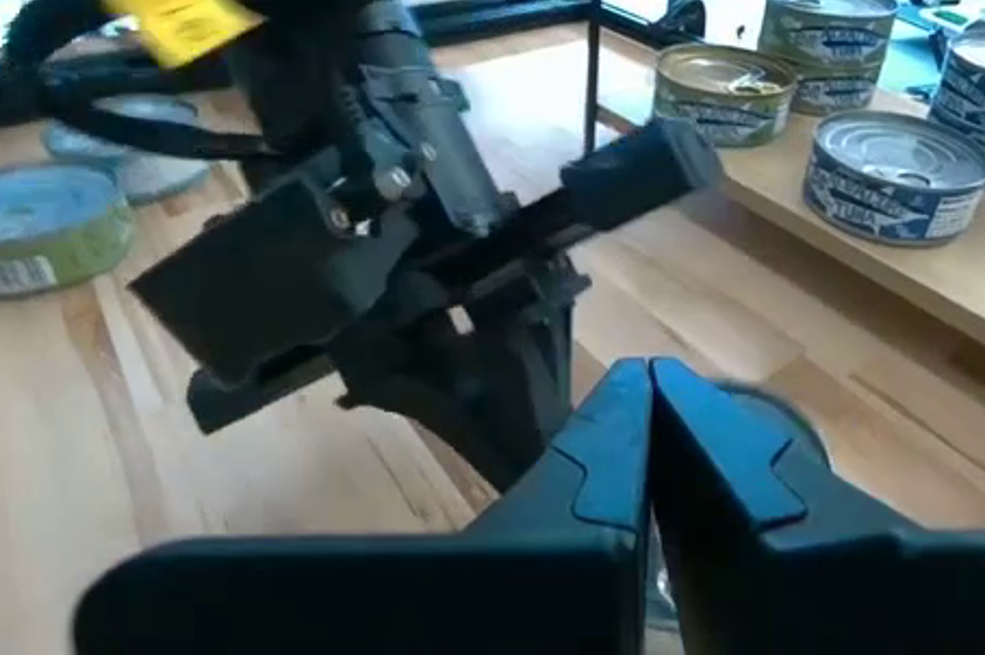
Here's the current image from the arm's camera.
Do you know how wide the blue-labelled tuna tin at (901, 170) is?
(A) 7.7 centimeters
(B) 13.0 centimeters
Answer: (A) 7.7 centimeters
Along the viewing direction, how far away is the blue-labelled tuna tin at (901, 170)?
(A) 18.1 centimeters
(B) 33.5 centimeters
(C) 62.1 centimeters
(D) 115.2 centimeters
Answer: (B) 33.5 centimeters
